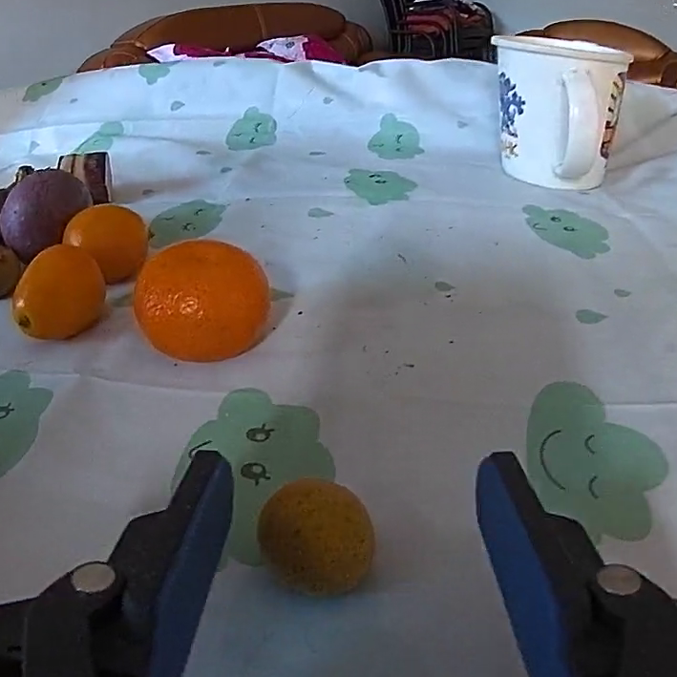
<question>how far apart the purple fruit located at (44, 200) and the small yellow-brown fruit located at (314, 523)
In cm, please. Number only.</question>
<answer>20.8</answer>
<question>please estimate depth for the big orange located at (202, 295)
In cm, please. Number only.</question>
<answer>18.5</answer>
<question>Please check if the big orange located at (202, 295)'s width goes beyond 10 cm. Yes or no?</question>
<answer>no</answer>
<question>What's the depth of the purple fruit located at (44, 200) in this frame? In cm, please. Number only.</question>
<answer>24.4</answer>
